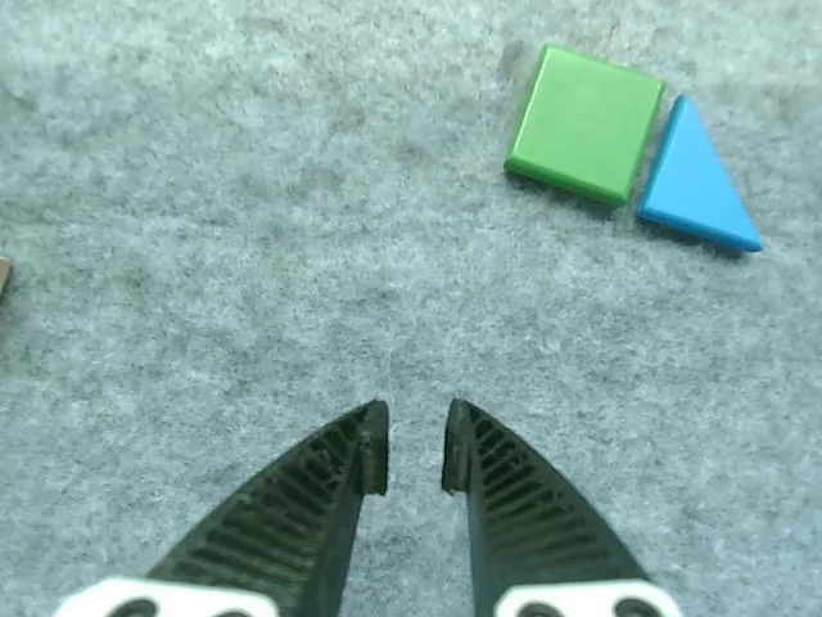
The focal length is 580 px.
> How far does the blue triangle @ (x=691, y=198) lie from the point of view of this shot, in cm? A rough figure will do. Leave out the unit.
16
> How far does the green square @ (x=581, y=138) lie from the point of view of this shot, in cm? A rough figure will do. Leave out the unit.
16
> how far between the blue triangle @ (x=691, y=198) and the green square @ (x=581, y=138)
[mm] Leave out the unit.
35
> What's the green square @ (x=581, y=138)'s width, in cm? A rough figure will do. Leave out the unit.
3
